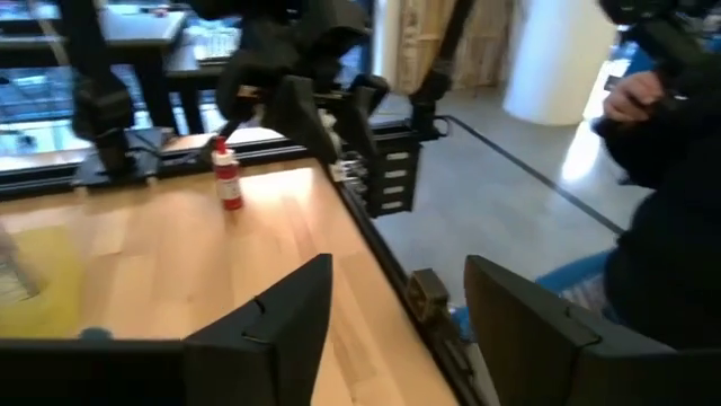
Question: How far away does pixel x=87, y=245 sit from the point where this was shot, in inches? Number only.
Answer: 20.2

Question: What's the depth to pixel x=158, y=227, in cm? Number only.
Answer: 55.2

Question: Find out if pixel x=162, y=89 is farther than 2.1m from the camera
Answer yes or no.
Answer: No

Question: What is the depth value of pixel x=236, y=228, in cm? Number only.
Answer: 55.7

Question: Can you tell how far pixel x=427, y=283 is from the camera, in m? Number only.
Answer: 0.405

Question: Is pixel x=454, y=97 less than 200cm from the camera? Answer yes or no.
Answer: No

